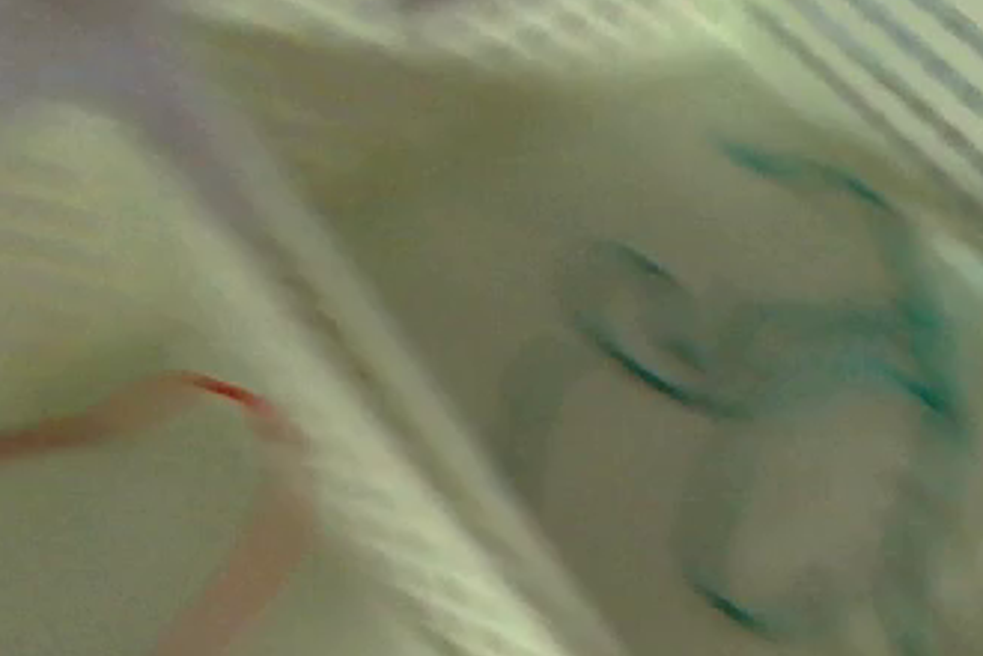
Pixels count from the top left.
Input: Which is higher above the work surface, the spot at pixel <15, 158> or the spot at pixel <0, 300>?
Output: spot at pixel <15, 158>
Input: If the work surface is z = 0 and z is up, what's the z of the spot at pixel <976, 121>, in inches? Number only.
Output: 1.9
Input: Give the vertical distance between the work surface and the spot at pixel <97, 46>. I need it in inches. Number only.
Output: 0.0
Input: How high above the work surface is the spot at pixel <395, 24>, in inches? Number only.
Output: 2.3
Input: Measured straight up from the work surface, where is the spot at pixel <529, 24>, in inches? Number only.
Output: 1.5
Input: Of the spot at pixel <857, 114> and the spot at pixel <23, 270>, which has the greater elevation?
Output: spot at pixel <23, 270>
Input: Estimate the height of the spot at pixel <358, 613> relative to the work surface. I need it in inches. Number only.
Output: 0.0
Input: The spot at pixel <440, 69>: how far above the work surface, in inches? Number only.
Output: 1.4
